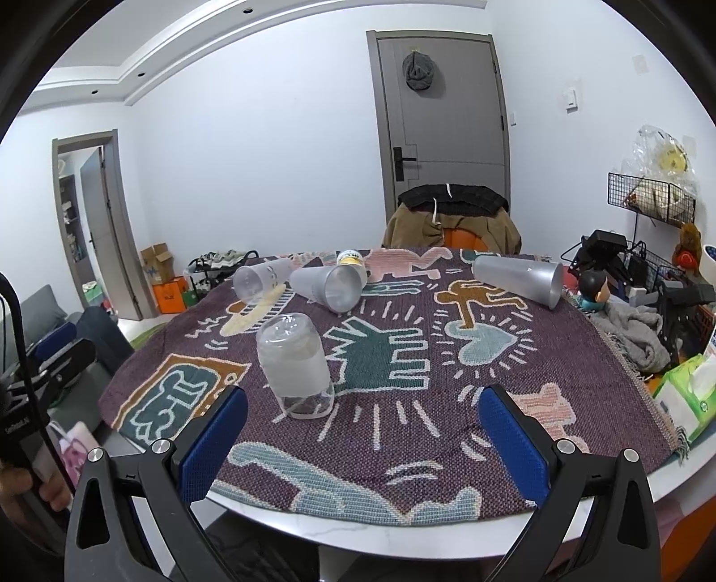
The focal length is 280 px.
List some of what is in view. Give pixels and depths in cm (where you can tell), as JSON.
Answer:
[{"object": "figurine", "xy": [593, 289], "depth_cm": 35.2}, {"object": "tissue pack", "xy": [685, 394]}, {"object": "grey towel", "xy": [636, 336]}]

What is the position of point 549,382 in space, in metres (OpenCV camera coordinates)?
(0.227, 0.091, 0.270)

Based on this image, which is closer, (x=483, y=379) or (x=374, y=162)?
(x=483, y=379)

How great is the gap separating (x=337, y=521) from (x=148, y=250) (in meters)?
2.927

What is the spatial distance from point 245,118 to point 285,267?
5.749 feet

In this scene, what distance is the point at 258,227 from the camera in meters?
1.969

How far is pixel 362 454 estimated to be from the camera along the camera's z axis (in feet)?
0.771

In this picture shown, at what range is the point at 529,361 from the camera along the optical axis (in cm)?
31.1

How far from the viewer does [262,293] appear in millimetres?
556

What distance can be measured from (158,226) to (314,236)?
5.437 ft

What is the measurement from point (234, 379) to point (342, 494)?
0.223 meters

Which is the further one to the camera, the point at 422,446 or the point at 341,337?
the point at 341,337

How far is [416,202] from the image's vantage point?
3.755 feet

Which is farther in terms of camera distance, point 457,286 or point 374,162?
point 374,162

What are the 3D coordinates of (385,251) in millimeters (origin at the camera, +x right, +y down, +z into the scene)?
(58, -137, 660)

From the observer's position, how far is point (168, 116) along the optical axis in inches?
59.96

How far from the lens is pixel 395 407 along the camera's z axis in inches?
11.13

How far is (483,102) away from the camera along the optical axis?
1.325 metres
